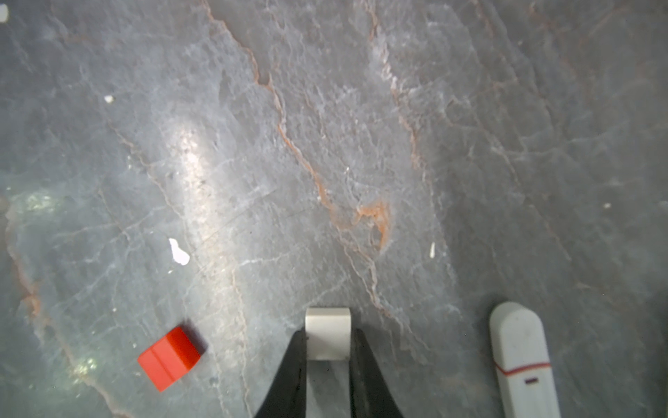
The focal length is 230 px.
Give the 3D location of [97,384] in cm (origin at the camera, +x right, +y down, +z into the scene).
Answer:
(-9.9, 7.1, 10.0)

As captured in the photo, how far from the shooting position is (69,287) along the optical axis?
99 mm

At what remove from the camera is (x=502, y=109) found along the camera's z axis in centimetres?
9.3

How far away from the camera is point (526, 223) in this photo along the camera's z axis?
0.095 meters

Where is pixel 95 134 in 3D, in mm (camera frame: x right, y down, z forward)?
(-96, -28, 96)

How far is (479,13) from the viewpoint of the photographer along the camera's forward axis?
9.2cm

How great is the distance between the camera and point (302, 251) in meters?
0.096

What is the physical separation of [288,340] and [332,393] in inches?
1.11

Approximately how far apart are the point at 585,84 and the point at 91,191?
0.204 m

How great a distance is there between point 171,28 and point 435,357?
16.6cm

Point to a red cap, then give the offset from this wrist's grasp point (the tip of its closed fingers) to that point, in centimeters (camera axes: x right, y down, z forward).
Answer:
(168, 357), offset (-6.3, 0.4, -0.4)

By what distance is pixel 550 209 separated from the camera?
9.4cm

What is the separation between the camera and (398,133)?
94mm

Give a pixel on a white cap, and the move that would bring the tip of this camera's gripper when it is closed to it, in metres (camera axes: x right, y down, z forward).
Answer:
(327, 331), offset (0.000, -0.006, -0.004)

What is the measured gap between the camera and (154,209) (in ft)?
0.318

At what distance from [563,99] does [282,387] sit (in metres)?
0.140
